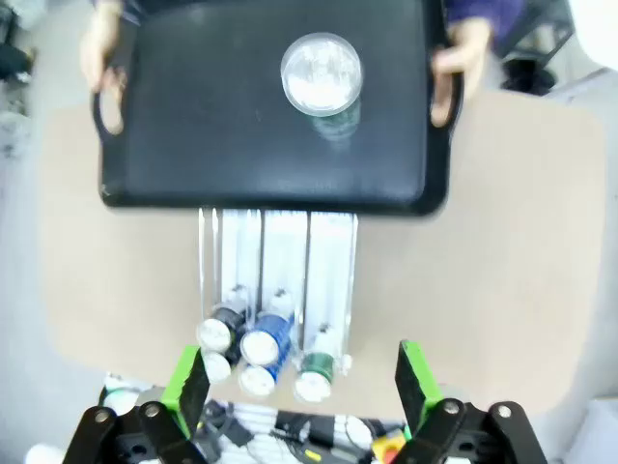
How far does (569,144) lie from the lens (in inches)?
19.00

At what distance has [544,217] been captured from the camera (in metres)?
0.507

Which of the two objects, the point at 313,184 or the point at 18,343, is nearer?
the point at 313,184

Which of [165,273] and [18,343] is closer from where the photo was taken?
[165,273]

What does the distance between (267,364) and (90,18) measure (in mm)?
2169

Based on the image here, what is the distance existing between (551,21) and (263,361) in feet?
4.590

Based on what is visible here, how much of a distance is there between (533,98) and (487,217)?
230 millimetres

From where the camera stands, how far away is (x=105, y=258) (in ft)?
2.055

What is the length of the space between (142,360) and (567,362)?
86.2 cm

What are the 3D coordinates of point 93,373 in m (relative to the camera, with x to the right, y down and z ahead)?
(-1.320, 0.801, 1.753)

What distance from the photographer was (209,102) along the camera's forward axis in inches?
14.25

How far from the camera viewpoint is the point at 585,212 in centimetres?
49.3

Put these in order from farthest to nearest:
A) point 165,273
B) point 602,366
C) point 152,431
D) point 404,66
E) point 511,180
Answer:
point 602,366 > point 165,273 > point 511,180 > point 404,66 > point 152,431

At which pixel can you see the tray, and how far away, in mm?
[213,135], 367 mm

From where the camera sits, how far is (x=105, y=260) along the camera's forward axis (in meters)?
0.627

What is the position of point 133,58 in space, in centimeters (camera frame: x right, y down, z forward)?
(-22.4, -23.3, 36.5)

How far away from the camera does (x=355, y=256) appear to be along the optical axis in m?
0.557

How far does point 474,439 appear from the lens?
0.092 meters
